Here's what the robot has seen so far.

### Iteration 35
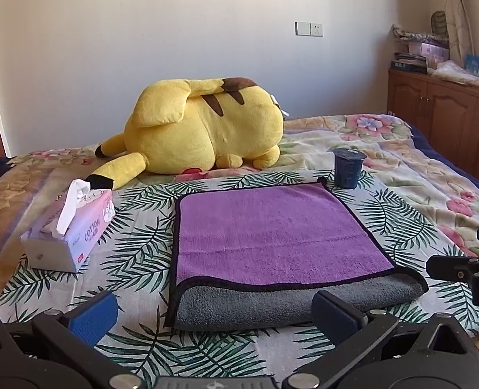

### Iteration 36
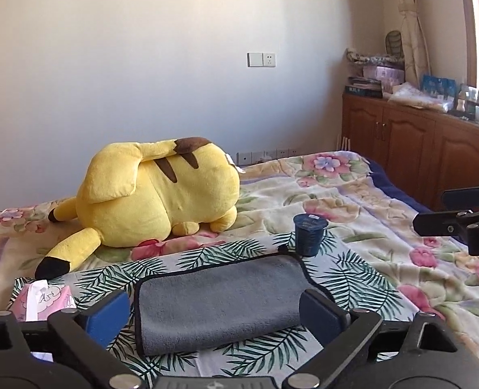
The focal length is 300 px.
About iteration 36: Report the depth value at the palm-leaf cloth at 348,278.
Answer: About 504 mm
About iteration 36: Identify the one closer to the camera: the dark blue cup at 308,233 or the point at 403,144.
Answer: The dark blue cup at 308,233
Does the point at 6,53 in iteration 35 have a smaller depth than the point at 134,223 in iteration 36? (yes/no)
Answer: No
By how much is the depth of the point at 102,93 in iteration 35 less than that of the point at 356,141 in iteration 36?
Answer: 321 mm
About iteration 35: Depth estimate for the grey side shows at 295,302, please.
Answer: About 289 mm
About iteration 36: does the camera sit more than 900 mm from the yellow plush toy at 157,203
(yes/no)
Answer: No
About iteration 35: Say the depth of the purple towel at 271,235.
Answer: About 423 mm
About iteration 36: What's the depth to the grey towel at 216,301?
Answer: About 441 mm
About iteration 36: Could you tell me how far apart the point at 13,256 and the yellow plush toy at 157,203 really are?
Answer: About 382 mm
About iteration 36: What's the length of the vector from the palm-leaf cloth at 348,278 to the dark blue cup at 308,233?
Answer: About 112 mm
